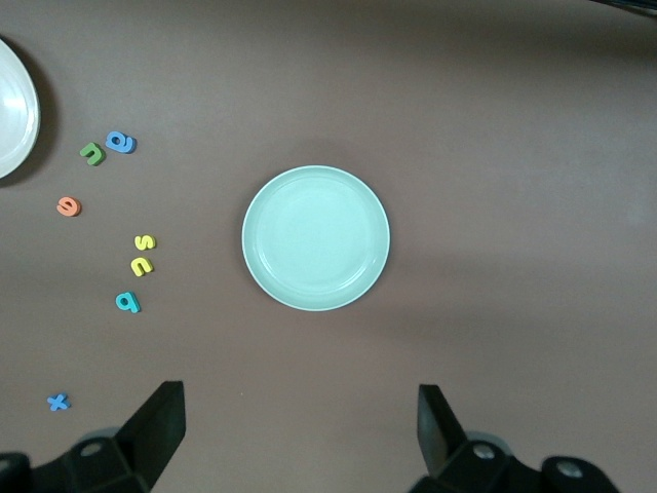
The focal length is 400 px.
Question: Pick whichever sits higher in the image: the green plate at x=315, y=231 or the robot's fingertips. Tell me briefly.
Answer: In the image, the green plate at x=315, y=231 appears higher than the robot's fingertips.

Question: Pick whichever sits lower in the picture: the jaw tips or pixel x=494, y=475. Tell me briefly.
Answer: In the picture, pixel x=494, y=475 appears lower than the jaw tips.

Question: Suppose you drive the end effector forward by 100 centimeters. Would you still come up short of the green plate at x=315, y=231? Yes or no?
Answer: No.

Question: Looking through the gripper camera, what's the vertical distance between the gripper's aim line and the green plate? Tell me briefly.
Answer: Approximately 3.7 centimeters up.

